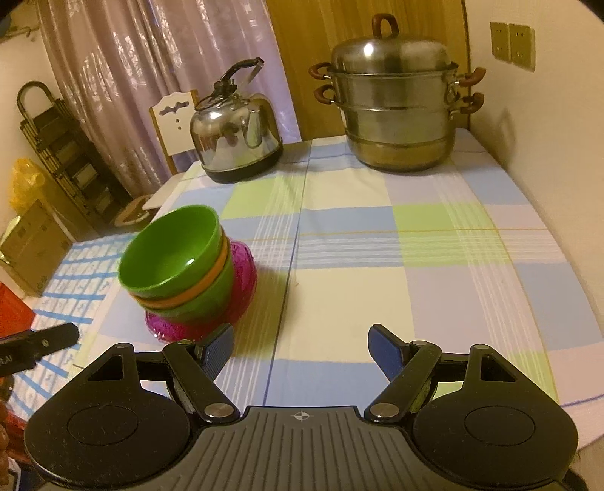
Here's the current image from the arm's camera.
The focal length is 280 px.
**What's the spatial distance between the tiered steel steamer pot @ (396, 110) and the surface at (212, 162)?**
44.8 cm.

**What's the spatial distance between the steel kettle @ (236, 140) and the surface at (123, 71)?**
156.8 cm.

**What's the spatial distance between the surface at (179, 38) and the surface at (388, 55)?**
148.3 cm.

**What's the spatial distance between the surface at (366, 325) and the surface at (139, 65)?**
194.9 cm.

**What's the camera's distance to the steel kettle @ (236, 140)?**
60.0 cm.

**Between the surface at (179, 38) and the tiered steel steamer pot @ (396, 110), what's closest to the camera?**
The tiered steel steamer pot @ (396, 110).

